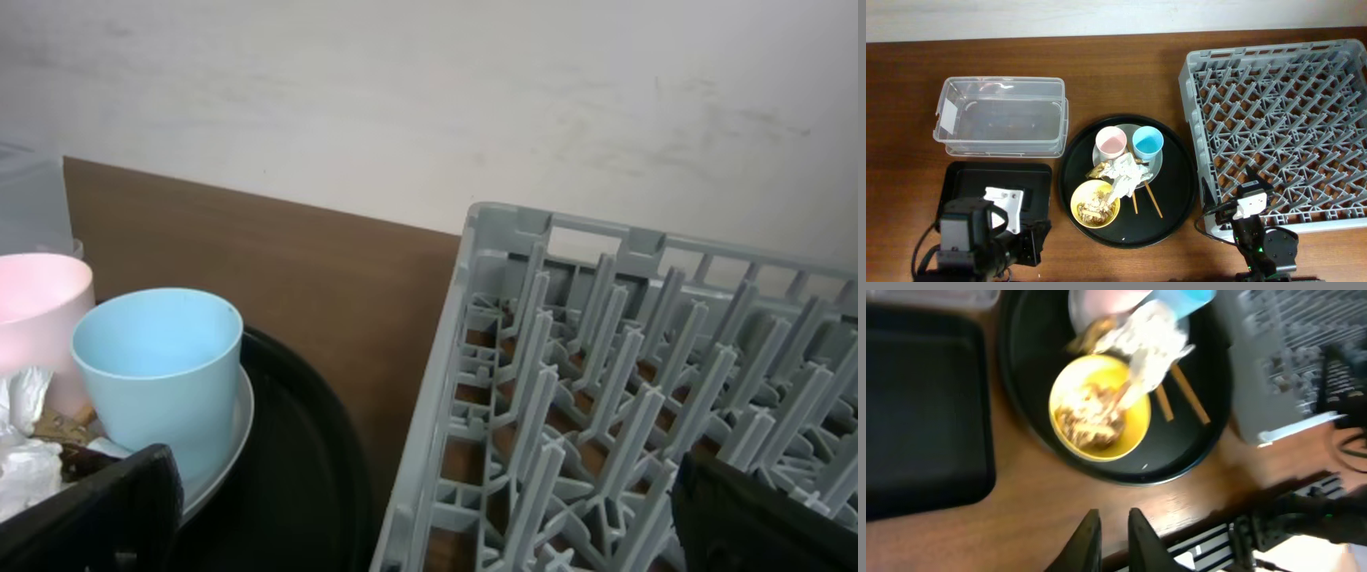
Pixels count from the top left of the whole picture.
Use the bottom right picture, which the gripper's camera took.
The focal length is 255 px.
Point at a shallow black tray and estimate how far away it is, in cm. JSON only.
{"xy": [921, 407], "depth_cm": 25.1}
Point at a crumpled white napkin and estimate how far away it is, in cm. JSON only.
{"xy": [1156, 336], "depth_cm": 30.8}
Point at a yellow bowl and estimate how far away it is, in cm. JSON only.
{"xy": [1099, 407], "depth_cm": 32.4}
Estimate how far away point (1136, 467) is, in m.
0.345
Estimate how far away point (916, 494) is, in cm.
24.1
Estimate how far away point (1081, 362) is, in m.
0.277
